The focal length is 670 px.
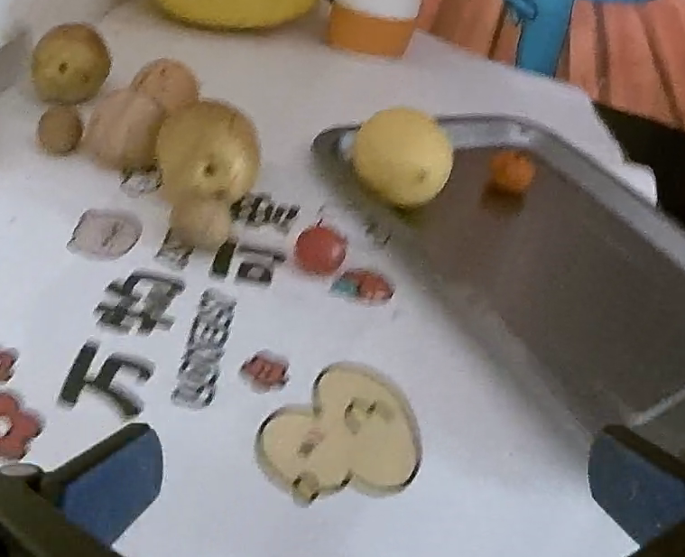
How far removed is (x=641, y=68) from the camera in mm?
910

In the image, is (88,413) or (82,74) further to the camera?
(82,74)

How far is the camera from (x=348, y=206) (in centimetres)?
37.4

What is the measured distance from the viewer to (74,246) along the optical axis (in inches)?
11.58

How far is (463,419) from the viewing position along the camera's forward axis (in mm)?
262

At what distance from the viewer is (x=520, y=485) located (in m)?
0.240

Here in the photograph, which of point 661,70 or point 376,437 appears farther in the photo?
point 661,70

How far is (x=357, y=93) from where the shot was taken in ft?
1.682

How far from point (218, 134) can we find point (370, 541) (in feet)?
0.648

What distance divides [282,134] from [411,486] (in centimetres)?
26.7

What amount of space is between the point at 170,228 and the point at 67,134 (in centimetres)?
9.2

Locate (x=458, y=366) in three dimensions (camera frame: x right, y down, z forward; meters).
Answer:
(0.050, 0.038, 0.288)

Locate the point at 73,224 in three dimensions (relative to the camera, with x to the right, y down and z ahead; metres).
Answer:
(-0.131, -0.026, 0.307)

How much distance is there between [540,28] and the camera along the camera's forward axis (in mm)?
892

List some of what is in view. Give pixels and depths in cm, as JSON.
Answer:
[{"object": "metal tray", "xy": [606, 292], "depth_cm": 35.2}, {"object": "large yellow fruit", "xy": [402, 157], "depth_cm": 35.4}, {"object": "red fruit", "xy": [321, 249], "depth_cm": 31.2}, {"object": "white-and-orange cup", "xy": [382, 8], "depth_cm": 55.0}, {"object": "small orange", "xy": [511, 171], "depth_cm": 41.2}]

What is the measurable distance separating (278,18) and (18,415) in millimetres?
447

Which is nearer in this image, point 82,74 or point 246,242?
point 246,242

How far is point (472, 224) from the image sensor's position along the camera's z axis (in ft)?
1.261
